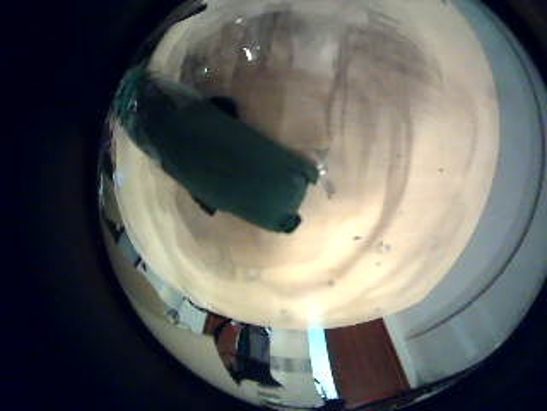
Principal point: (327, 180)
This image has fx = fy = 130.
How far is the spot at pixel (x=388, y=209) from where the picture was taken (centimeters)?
7.9 centimeters
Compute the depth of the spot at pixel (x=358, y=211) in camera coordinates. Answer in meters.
0.076 meters
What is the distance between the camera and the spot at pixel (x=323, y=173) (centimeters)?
6.6 centimeters
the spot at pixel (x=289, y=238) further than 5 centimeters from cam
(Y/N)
Y
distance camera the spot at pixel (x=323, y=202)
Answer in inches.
2.8 inches
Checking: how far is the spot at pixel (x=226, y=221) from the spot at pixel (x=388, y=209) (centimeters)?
10.7 centimeters
